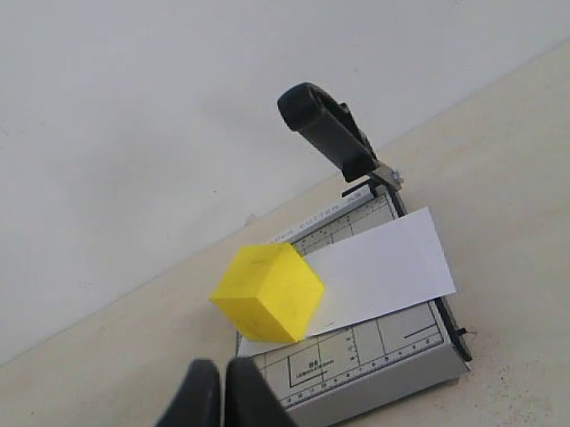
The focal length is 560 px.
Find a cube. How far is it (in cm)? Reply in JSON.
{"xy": [269, 290], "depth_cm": 44.2}
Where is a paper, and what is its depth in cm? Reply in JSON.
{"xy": [380, 271], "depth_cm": 45.8}
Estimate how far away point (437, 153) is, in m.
0.595
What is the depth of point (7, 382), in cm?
89.2
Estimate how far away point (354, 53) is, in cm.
61.5
